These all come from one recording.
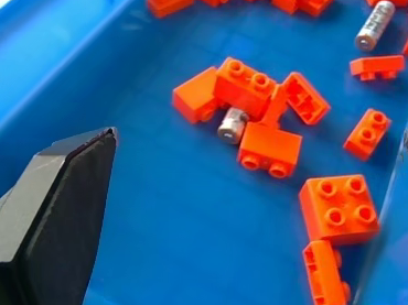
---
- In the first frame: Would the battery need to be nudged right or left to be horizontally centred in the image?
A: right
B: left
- B
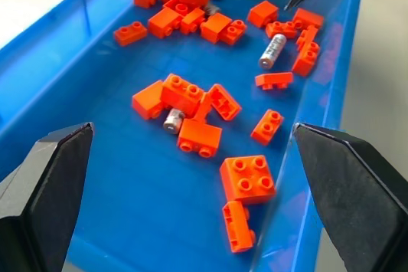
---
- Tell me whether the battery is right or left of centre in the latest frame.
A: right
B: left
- A
